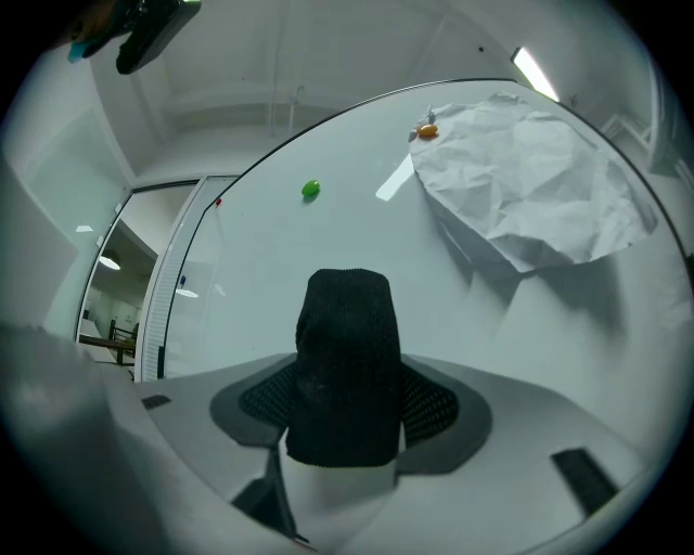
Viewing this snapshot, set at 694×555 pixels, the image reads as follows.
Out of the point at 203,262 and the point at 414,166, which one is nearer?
the point at 414,166

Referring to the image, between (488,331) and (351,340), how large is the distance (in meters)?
0.093

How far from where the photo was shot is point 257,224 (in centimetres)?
25.6

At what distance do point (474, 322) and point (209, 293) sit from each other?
0.388 meters

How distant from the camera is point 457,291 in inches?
4.19

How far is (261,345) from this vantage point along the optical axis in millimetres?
164

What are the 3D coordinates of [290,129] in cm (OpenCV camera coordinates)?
(-67.2, -168.9, 146.0)

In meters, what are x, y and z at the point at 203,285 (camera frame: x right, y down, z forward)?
(-0.312, 0.020, 0.286)

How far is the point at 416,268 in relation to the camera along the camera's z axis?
124mm

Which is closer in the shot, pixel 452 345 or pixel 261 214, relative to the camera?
pixel 452 345

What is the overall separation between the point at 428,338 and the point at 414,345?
0.011m

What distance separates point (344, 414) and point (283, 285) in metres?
0.140

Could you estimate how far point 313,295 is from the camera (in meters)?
0.118

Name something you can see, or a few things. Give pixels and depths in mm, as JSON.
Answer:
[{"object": "eraser", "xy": [345, 369], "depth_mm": 94}]

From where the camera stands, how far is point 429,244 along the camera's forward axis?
0.126 meters

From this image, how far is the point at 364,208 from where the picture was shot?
0.167 meters

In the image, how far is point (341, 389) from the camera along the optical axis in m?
0.089

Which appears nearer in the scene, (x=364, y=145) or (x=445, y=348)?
(x=445, y=348)
